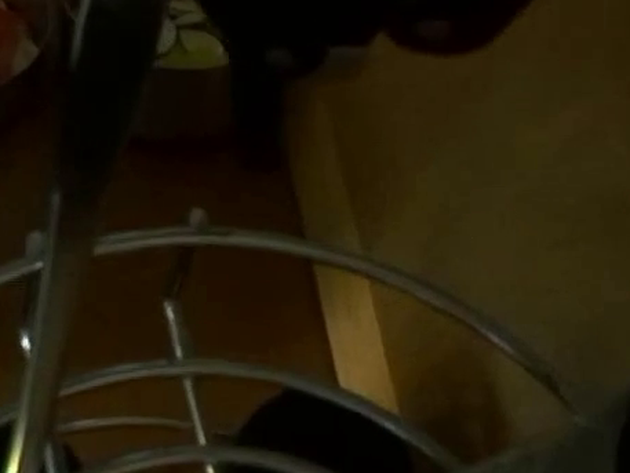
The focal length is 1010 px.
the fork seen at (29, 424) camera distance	6.0 inches
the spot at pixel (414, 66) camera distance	11.5 inches
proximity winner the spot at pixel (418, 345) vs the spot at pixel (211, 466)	The spot at pixel (211, 466)
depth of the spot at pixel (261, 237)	7.7 inches
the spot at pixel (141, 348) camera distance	13.5 inches
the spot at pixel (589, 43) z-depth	8.8 inches
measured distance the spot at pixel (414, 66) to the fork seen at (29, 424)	6.9 inches
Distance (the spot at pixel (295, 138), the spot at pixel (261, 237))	7.3 inches
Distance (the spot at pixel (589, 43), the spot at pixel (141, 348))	7.3 inches
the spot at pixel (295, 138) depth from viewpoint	14.8 inches
